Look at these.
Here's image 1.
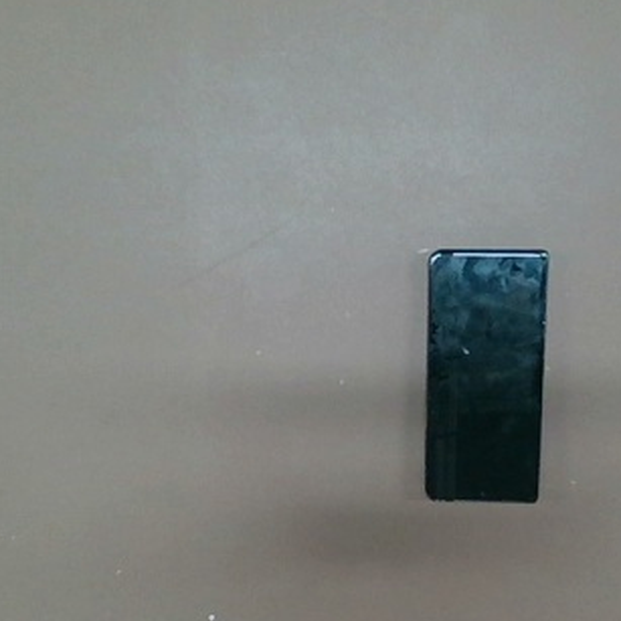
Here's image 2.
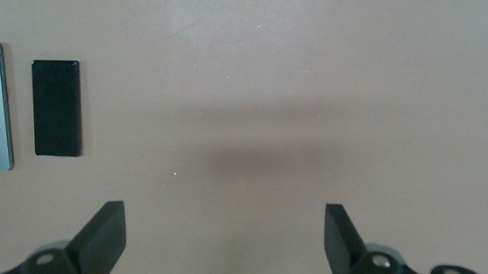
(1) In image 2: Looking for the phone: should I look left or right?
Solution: left
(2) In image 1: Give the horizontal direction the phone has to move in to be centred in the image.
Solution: left
